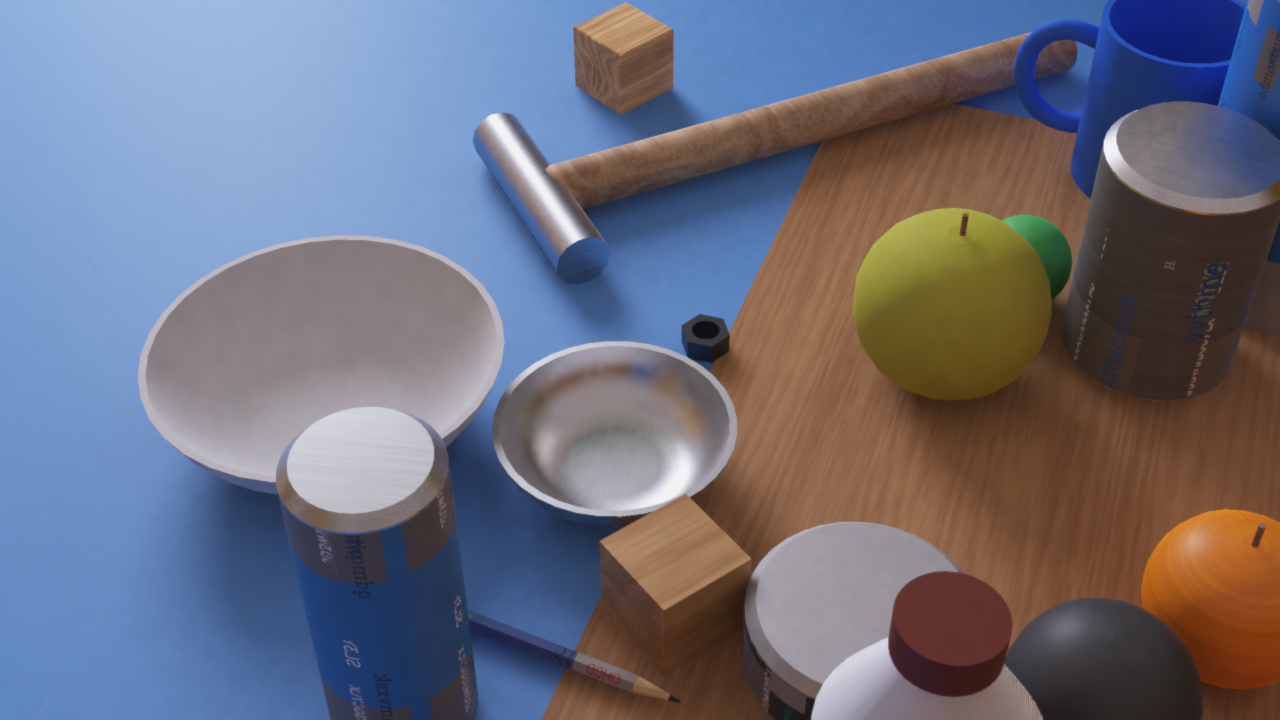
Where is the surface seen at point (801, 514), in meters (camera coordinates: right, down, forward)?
(0.065, 0.062, 0.665)

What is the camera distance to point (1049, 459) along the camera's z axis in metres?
0.686

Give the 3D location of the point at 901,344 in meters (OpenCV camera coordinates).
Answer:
(0.107, -0.006, 0.673)

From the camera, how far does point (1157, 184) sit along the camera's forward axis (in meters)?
0.642

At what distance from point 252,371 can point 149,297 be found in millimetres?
83

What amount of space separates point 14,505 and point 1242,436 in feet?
1.676

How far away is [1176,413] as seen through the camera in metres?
0.705

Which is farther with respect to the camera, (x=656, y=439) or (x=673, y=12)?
(x=673, y=12)

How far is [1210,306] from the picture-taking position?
26.33 inches

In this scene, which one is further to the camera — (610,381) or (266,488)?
(610,381)

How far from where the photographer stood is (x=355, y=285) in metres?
0.736

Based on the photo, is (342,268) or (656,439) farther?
(342,268)

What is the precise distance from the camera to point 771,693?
1.904ft

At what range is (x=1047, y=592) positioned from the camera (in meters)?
0.635

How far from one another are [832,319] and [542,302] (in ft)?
0.438

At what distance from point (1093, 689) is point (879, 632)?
0.079 m

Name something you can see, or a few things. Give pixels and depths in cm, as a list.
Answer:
- cube (623, 57): 84.7 cm
- can (380, 565): 50.1 cm

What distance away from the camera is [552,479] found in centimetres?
67.3
